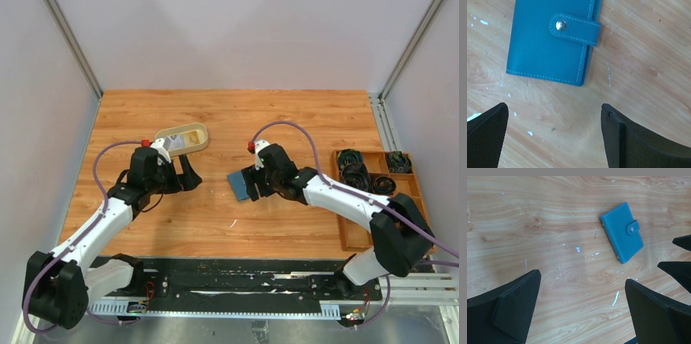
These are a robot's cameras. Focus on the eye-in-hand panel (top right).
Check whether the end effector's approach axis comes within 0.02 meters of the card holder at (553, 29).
yes
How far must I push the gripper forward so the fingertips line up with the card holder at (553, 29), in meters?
about 0.077 meters
